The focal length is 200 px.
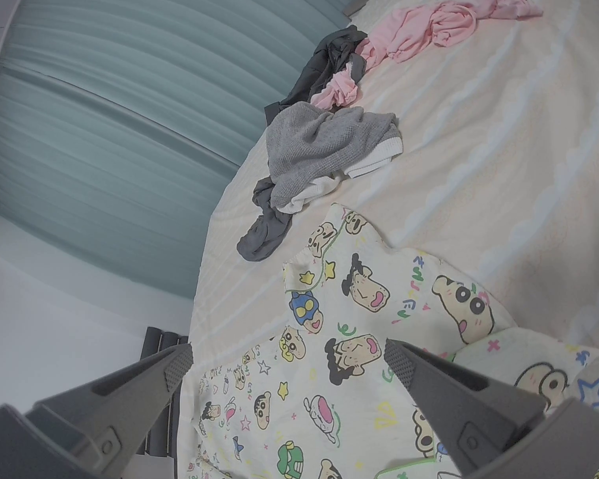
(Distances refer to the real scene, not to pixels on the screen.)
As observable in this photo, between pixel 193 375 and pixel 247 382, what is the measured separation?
1.133 ft

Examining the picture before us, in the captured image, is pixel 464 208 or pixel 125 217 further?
pixel 125 217

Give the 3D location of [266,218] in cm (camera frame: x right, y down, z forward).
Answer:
(-6.2, -4.0, 37.8)

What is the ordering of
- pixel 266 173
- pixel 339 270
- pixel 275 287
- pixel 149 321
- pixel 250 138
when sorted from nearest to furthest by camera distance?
pixel 339 270 < pixel 275 287 < pixel 266 173 < pixel 250 138 < pixel 149 321

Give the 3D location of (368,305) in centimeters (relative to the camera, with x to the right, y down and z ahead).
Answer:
(6.4, 6.0, 17.9)

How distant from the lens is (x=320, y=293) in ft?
0.808

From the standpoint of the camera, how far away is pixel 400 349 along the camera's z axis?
0.074 metres

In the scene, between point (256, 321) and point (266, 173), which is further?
point (266, 173)

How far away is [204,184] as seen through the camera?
1.430 m

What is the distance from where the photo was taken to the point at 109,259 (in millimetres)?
1536

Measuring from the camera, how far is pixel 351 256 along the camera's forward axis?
0.213m

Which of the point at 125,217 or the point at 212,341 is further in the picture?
the point at 125,217

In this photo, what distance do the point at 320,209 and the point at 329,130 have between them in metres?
0.120

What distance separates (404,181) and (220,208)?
1.069 metres

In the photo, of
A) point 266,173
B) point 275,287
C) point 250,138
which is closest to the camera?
point 275,287

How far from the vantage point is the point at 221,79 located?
1.026 m

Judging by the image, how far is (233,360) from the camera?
0.340 metres

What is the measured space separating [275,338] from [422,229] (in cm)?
22.7

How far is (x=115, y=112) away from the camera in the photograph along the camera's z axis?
908 mm

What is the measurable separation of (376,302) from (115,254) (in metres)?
2.308

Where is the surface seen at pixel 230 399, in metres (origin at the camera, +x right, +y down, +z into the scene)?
(-0.118, 0.285, 0.290)

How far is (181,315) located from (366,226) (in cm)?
238.1

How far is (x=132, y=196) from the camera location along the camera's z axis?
4.298 ft
